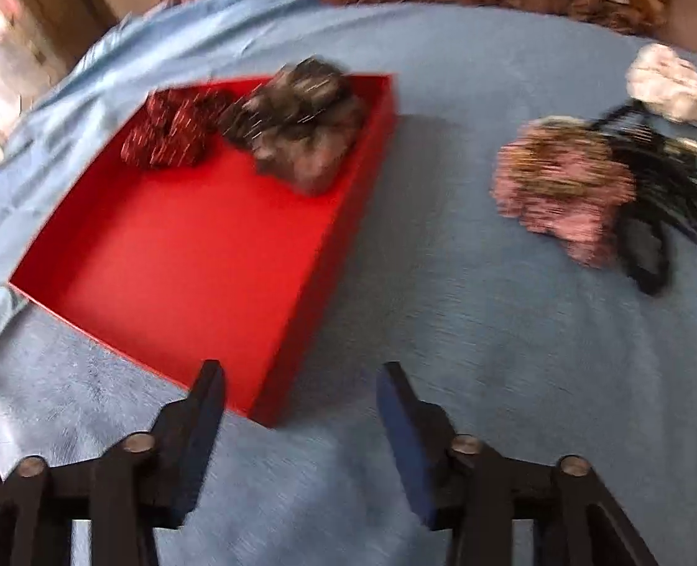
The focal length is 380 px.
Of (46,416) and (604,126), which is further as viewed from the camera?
(604,126)

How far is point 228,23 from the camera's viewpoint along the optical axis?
0.424 meters

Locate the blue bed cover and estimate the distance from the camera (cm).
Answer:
[493, 369], 16.5 cm

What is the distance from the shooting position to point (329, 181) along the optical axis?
8.97 inches

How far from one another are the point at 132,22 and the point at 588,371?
0.876 m

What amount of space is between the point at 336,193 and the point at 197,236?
95mm

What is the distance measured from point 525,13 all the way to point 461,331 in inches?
16.07

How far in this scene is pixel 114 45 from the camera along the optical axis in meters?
0.475

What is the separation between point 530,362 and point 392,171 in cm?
14.4

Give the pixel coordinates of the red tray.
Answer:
[195,257]

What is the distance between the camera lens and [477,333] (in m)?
0.176

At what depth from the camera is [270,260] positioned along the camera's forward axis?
216mm

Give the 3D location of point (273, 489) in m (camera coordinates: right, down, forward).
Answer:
(-0.031, 0.093, 0.152)

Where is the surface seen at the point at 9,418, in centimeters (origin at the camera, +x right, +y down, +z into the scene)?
(-23.9, 10.3, 18.0)

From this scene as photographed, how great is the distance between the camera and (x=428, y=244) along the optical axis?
0.207 meters

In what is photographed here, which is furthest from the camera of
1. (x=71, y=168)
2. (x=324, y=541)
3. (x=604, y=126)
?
(x=71, y=168)

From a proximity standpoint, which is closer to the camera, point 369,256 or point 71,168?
point 369,256

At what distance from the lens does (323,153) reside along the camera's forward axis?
22.0 cm

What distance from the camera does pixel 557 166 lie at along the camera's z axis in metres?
0.176
